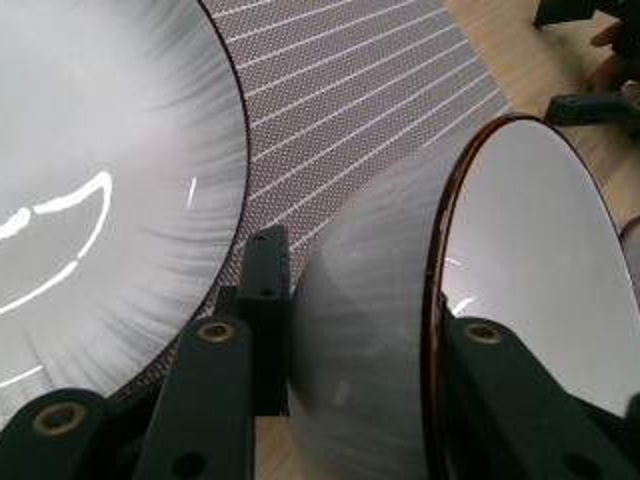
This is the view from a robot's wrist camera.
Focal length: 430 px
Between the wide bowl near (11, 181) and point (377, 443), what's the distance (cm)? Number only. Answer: 12.4
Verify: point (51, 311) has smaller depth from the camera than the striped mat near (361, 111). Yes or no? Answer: yes
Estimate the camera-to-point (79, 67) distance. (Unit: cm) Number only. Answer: 13.9
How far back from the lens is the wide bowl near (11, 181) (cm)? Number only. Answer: 12.1
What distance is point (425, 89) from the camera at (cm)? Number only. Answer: 25.0
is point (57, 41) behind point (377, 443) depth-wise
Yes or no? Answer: yes
